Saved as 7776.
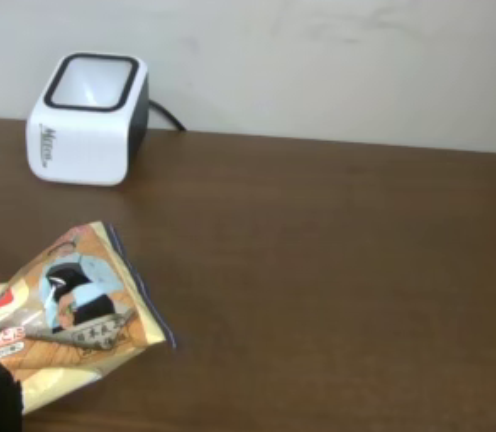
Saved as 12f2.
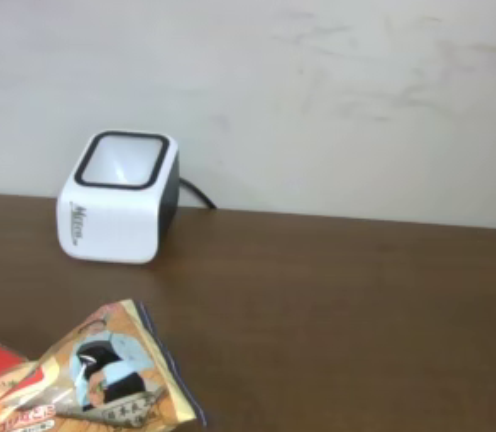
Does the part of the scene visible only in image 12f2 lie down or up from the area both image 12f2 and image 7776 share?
up
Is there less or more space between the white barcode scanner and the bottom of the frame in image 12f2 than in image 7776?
less
